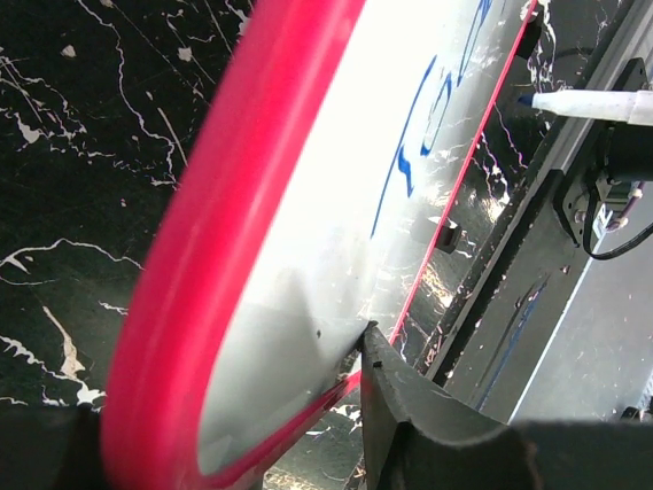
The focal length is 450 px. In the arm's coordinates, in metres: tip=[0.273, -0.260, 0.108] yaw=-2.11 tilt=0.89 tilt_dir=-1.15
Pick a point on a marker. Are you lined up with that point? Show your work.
Marker: pixel (644, 108)
Going straight down, the gripper lands at: (200, 287)
Error right in the image ~ 0.080 m
Error up in the image ~ 0.075 m
Image right, in the arm's axes = (cos(yaw), sin(yaw)) = (cos(-2.11), sin(-2.11)) = (-0.513, -0.858)
Image up, in the arm's axes = (-sin(yaw), cos(yaw)) = (0.858, -0.513)
Move = error right * image right + error up * image up = 0.080 * (-0.513, -0.858) + 0.075 * (0.858, -0.513) = (0.023, -0.107) m
Goal = tip + move = (0.273, -0.260) + (0.023, -0.107) = (0.296, -0.367) m
Distance to move = sqrt(0.023**2 + (-0.107)**2) = 0.109 m
Lined up (within 0.02 m)? 0.109 >= 0.02, so no
